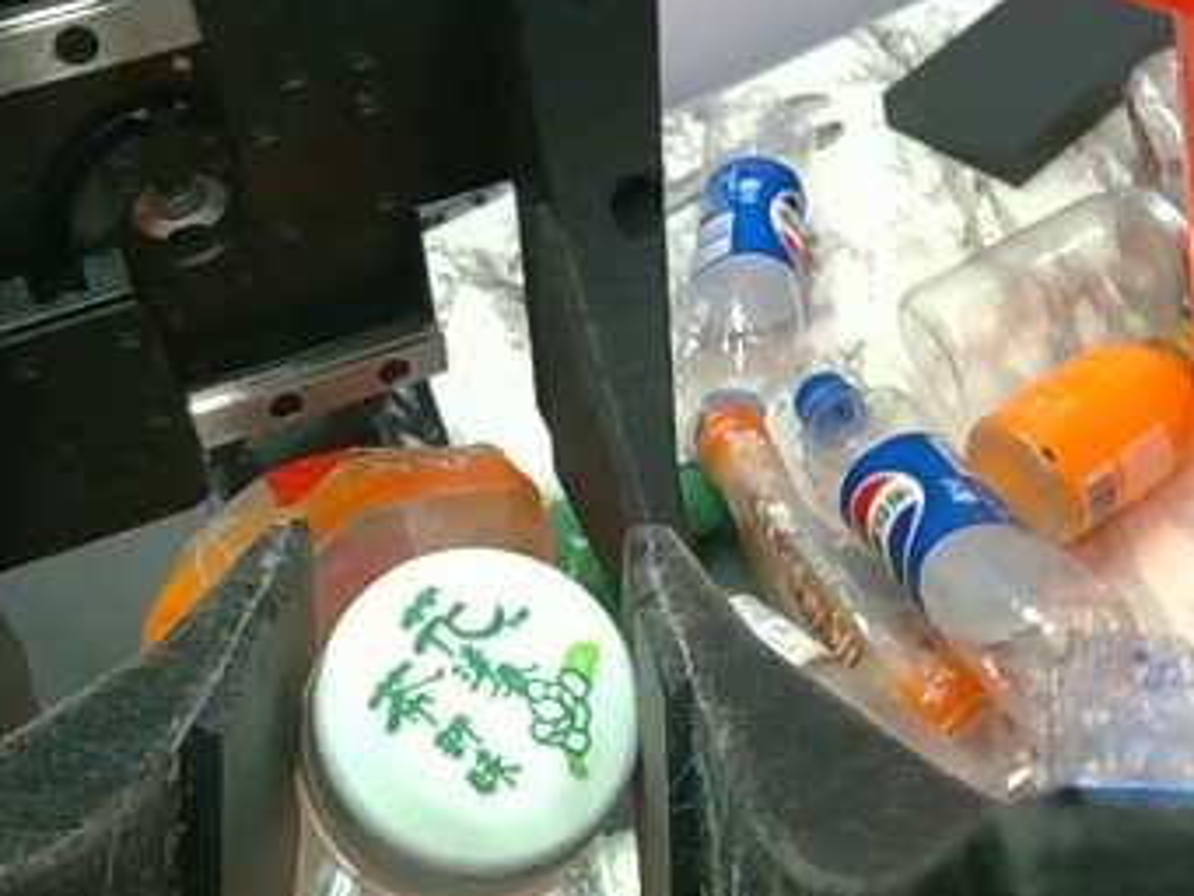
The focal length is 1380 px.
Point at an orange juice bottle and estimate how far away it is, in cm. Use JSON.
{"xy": [1087, 439], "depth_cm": 56.0}
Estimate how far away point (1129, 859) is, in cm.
3.3
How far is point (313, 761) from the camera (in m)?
0.117
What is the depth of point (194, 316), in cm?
22.2
